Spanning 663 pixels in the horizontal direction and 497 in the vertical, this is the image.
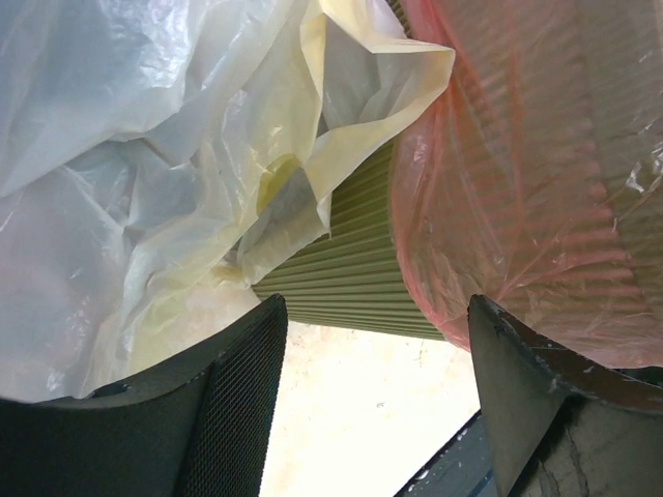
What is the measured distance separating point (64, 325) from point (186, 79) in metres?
0.08

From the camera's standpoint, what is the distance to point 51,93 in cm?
11.1

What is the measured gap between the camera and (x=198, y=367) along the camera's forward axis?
91 mm

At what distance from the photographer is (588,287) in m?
0.11

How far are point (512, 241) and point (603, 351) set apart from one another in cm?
4.5

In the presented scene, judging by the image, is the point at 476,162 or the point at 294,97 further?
the point at 294,97

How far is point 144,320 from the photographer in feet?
0.62

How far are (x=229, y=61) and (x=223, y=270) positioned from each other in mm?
211

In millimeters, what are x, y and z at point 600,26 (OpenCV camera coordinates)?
(63, -53, 99)

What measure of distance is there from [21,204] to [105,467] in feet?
0.36

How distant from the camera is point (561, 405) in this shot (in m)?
0.07

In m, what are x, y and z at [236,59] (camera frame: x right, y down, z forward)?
(-0.028, -0.057, 0.139)

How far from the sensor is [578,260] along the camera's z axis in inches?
4.37

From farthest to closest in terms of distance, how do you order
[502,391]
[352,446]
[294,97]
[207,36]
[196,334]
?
[352,446] → [196,334] → [294,97] → [207,36] → [502,391]

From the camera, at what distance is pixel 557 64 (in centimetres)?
10.8

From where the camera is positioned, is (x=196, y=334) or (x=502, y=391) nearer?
(x=502, y=391)

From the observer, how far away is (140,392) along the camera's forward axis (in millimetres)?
75
